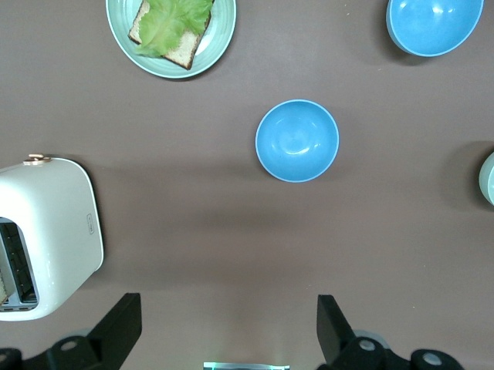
Seen from the camera, would moving leftward make the gripper's sideways miss of the toaster worse?
No.
If this photo were rotated a quarter turn anticlockwise, which part would the toaster end up in, bottom or top?
Bottom.
Drag the green plate at pixel (160, 67) horizontally toward the nearest side edge of the frame. Which of its sides is at the front, left or right?
Left.
